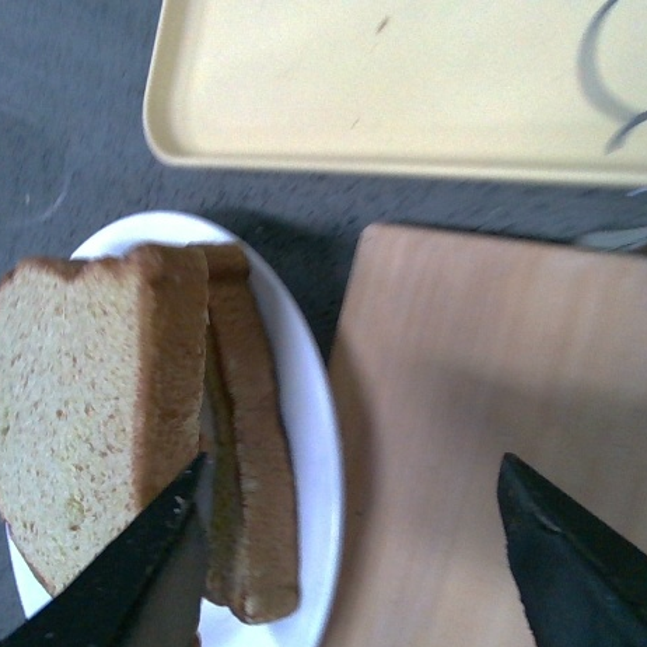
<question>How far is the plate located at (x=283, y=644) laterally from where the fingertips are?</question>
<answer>Left: 0.012 m</answer>
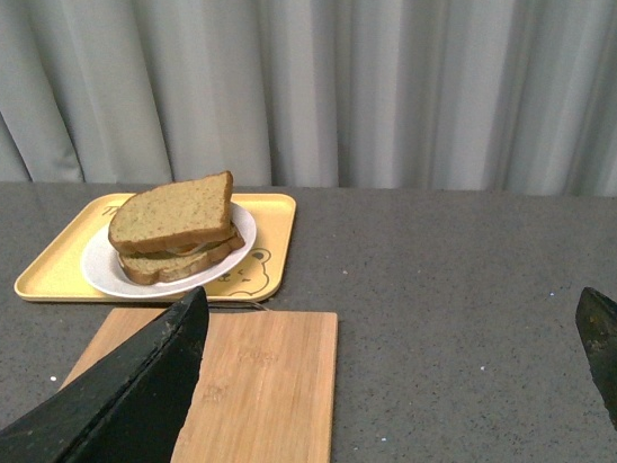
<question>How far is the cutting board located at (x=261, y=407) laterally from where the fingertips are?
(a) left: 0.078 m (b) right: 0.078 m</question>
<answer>(a) left: 0.078 m</answer>
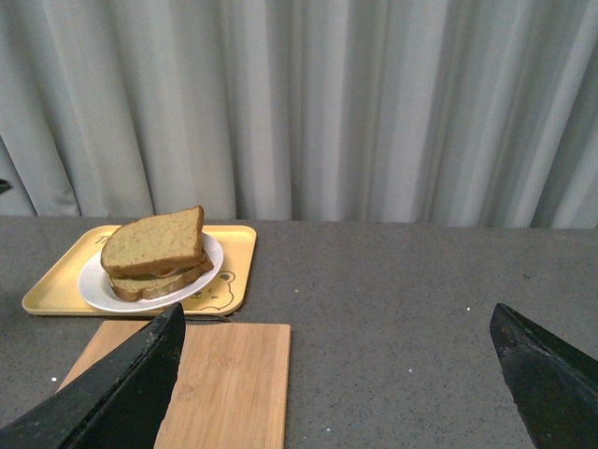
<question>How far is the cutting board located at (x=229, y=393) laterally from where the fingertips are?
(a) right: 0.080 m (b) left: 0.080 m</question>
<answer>(b) left: 0.080 m</answer>
